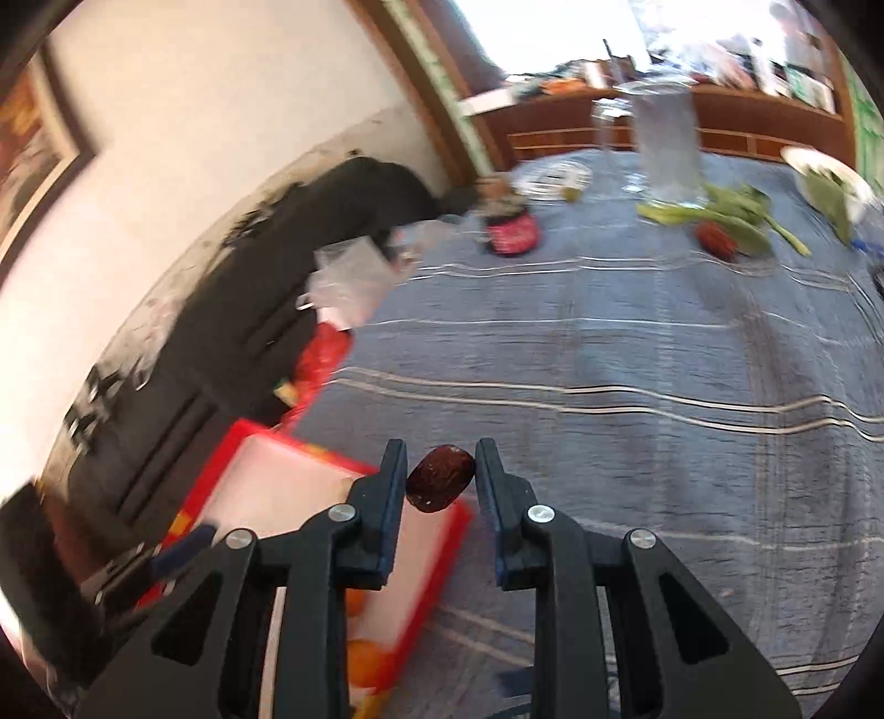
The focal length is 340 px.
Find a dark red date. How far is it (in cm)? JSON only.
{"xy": [441, 479], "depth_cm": 11.7}
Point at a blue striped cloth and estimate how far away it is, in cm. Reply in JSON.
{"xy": [636, 354], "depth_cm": 21.0}
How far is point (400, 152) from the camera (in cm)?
131.4
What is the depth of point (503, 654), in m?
0.13
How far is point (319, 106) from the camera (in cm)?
103.5
